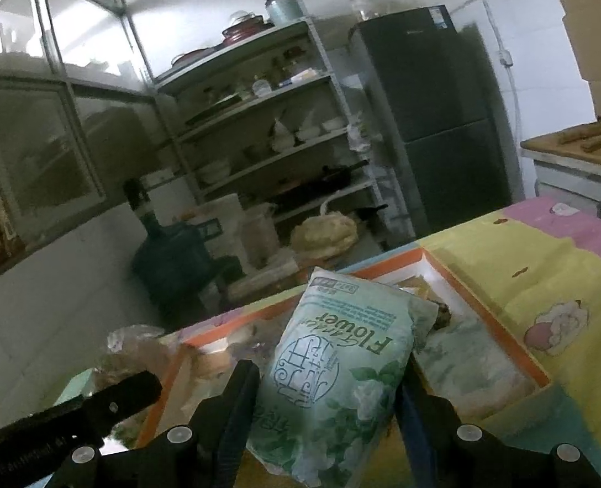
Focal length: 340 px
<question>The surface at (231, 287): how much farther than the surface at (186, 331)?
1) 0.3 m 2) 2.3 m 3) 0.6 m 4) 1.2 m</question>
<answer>3</answer>
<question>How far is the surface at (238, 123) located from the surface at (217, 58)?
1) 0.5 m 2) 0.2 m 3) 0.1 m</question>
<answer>1</answer>
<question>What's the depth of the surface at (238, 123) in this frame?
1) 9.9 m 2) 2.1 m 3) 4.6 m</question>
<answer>2</answer>
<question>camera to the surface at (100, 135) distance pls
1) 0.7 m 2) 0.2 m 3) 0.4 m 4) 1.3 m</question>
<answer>4</answer>
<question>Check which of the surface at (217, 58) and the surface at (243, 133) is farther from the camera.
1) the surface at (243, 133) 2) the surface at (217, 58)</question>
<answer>1</answer>
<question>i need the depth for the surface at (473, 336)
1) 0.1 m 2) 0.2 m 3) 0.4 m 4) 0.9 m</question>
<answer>2</answer>
